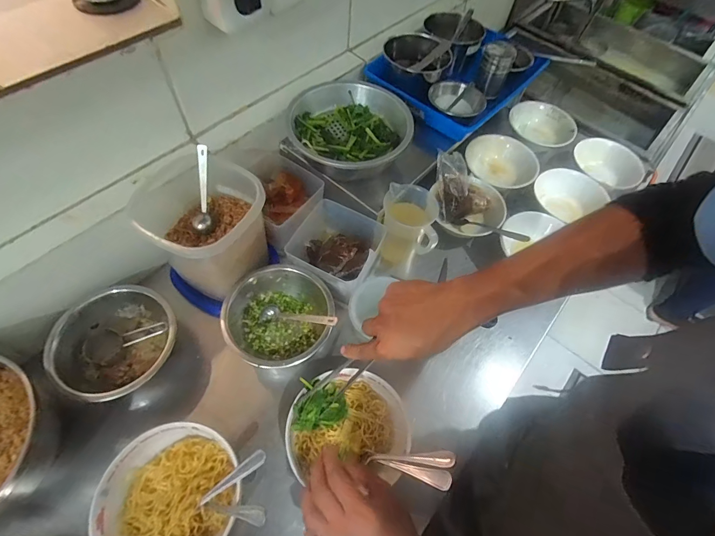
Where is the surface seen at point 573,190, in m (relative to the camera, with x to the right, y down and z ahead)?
(0.470, -0.168, 0.797)

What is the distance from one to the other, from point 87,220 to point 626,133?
1393 mm

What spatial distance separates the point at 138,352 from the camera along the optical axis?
1.897 feet

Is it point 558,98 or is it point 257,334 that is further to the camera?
point 558,98

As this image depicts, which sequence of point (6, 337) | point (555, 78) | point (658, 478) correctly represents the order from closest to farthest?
1. point (658, 478)
2. point (6, 337)
3. point (555, 78)

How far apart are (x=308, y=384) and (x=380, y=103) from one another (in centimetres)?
53.6

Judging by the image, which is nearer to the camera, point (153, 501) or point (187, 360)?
point (153, 501)

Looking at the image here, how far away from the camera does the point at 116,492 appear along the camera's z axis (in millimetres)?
479

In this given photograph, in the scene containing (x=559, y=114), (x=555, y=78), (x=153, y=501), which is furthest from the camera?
(x=555, y=78)

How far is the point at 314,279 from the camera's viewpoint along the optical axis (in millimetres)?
615

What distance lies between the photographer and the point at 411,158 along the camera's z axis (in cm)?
79.2

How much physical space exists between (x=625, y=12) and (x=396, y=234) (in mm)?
2004

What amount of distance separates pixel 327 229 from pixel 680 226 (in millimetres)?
537

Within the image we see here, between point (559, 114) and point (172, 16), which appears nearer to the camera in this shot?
point (172, 16)

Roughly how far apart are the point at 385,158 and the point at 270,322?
0.34 m

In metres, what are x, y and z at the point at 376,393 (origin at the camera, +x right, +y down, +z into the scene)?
(0.029, 0.191, 0.557)

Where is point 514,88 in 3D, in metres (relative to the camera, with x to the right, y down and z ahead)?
(0.346, -0.395, 0.810)

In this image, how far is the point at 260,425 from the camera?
1.821 ft

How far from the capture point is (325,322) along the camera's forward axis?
570mm

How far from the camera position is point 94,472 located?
1.750 ft

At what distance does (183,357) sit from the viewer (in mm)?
648

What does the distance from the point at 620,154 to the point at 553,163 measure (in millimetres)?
141

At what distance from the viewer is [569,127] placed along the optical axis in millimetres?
902
